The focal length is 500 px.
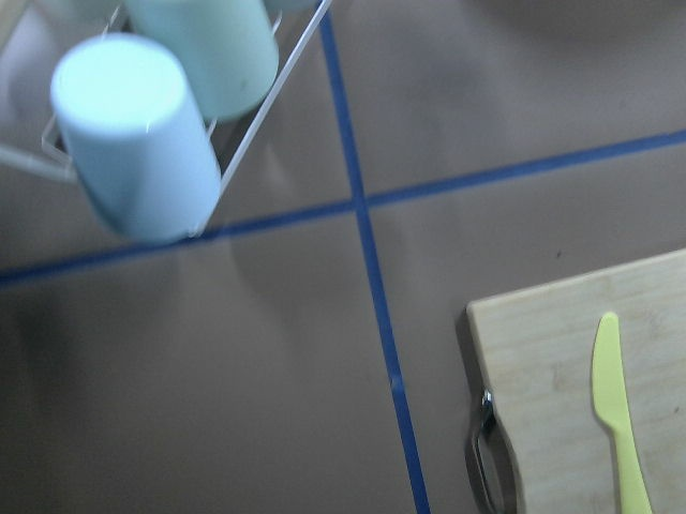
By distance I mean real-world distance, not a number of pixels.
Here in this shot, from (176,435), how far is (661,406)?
340 mm

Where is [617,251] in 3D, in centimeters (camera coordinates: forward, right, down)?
(36.0, 19.8, -0.6)

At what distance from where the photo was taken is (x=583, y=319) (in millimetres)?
344

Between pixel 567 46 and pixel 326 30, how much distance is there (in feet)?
0.58

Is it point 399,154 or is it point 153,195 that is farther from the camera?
point 399,154

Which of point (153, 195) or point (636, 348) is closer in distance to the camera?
point (153, 195)

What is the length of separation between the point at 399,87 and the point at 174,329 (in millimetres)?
240

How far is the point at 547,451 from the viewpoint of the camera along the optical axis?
1.120ft

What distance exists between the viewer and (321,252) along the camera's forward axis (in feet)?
1.19

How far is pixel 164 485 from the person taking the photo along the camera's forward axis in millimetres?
355

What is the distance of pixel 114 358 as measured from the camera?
0.36 meters

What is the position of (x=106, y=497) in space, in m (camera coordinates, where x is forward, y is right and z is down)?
(0.355, -0.169, 0.170)

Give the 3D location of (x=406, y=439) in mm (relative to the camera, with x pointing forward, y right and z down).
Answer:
(357, 45, 129)

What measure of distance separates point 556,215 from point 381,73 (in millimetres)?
165

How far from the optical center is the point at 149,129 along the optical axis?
213 millimetres

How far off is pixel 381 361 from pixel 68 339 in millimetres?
226

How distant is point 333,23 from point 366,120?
0.07 metres

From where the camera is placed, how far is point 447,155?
14.30 inches

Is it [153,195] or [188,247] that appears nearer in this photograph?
[153,195]

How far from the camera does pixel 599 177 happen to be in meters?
0.36

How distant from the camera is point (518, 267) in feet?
1.18
